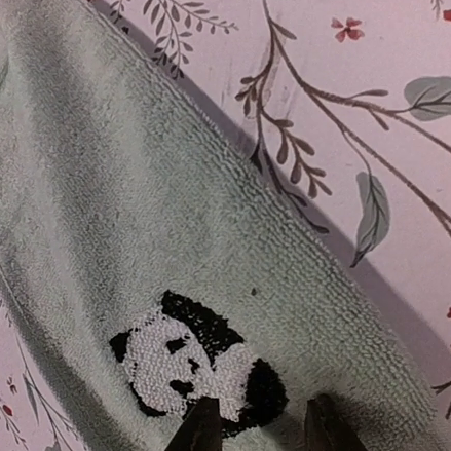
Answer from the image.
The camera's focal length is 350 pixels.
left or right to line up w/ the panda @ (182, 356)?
Left.
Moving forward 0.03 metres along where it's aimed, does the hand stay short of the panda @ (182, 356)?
No.
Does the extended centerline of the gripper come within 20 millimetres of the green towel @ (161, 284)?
No.
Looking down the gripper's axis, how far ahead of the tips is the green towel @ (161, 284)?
3.1 centimetres.
